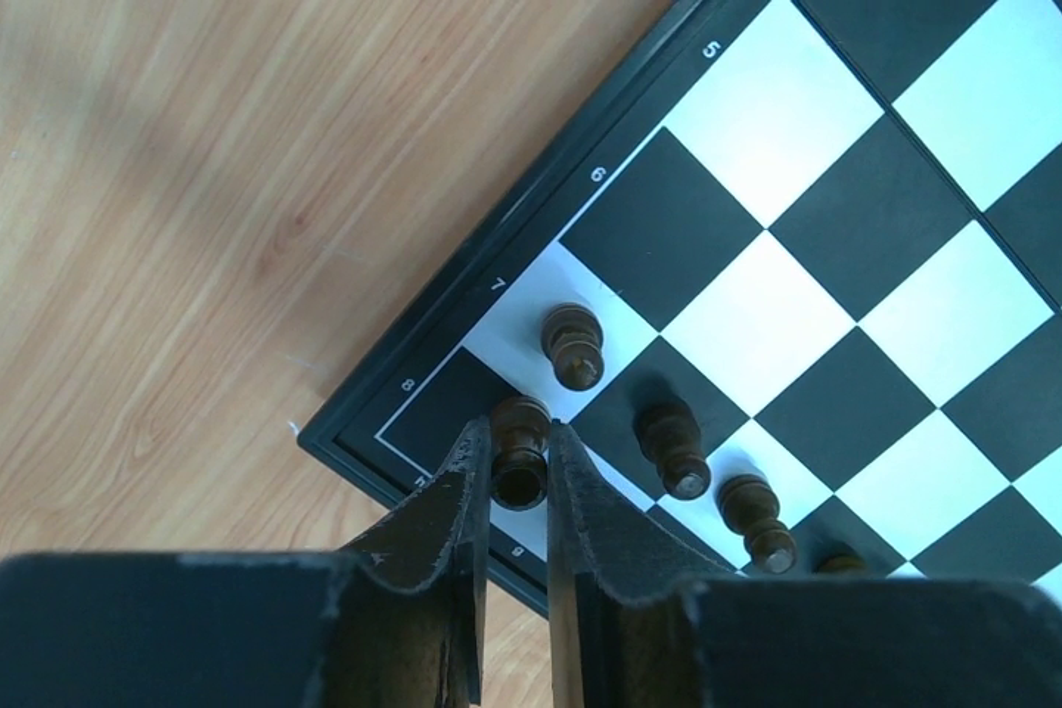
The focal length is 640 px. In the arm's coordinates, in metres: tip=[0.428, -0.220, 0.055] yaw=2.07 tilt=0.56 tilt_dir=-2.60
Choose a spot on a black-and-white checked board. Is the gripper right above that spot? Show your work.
Black-and-white checked board: pixel (835, 229)
Where the gripper would land: (523, 406)
Offset right in the image ≈ 0.075 m
Offset up in the image ≈ 0.047 m
Image right, in the arm's axes = (cos(yaw), sin(yaw)) = (cos(2.07), sin(2.07)) = (-0.479, 0.878)
Image up, in the arm's axes = (-sin(yaw), cos(yaw)) = (-0.878, -0.479)
Move = offset right * image right + offset up * image up = 0.075 * (-0.479, 0.878) + 0.047 * (-0.878, -0.479) = (-0.077, 0.043) m
New position = tip + move = (0.428, -0.220) + (-0.077, 0.043) = (0.351, -0.177) m
Length of the move = sqrt((-0.077)^2 + 0.043^2) = 0.088 m
Lined up (within 0.02 m)? 0.088 >= 0.02, so no
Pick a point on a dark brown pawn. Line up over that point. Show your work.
Dark brown pawn: pixel (570, 325)
Where the gripper would land: (523, 406)
Offset right in the image ≈ 0.011 m
Offset up in the image ≈ 0.025 m
Image right, in the arm's axes = (cos(yaw), sin(yaw)) = (cos(2.07), sin(2.07)) = (-0.479, 0.878)
Image up, in the arm's axes = (-sin(yaw), cos(yaw)) = (-0.878, -0.479)
Move = offset right * image right + offset up * image up = 0.011 * (-0.479, 0.878) + 0.025 * (-0.878, -0.479) = (-0.027, -0.002) m
New position = tip + move = (0.428, -0.220) + (-0.027, -0.002) = (0.401, -0.222) m
Length of the move = sqrt((-0.027)^2 + (-0.002)^2) = 0.027 m
Lined up before moving (within 0.02 m)? 0.027 >= 0.02, so no
